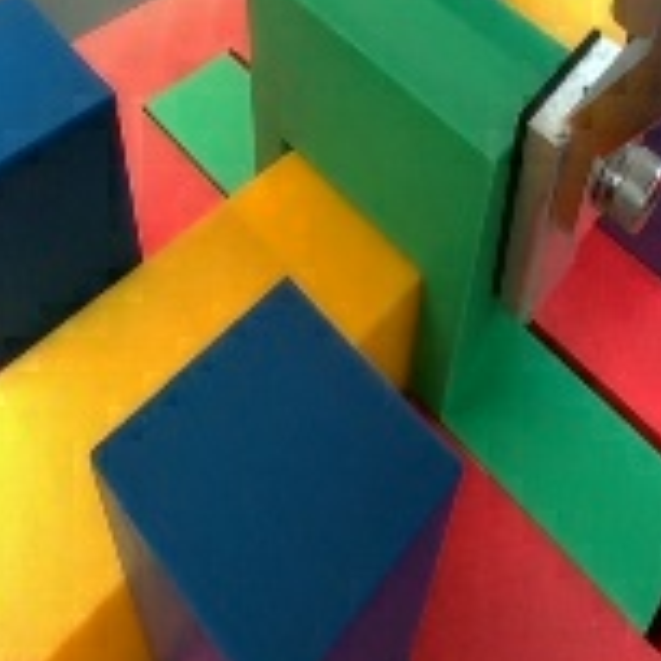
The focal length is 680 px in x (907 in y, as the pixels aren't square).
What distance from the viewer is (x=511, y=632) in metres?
0.124

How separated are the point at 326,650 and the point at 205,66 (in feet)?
0.527

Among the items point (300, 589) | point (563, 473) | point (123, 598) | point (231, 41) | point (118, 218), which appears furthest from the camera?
point (231, 41)

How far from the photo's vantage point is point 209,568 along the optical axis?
0.230 ft

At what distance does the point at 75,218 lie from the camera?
113 mm

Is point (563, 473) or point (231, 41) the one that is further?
point (231, 41)

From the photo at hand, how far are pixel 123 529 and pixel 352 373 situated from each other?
30 millimetres

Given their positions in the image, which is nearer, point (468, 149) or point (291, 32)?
point (468, 149)

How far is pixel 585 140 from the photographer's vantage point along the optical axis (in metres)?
0.101

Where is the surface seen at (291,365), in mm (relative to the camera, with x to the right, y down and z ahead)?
(-5, 3, 82)

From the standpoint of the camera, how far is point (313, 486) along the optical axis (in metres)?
0.075

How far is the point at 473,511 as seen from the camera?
13.6 cm

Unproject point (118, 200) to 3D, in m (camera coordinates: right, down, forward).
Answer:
(-0.036, -0.017, 0.118)

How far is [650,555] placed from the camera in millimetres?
132

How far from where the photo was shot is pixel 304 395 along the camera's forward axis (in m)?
0.080

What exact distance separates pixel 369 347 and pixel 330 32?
0.142 feet

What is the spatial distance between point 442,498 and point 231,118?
135 millimetres

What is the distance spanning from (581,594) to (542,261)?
0.161 ft

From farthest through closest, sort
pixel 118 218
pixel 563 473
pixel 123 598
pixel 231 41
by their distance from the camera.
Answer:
pixel 231 41 → pixel 563 473 → pixel 118 218 → pixel 123 598

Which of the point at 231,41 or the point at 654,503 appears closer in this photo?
the point at 654,503

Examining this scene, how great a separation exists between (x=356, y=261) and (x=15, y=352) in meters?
0.061

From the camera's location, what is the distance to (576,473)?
141 mm

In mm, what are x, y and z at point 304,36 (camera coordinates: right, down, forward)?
(-5, -42, 126)
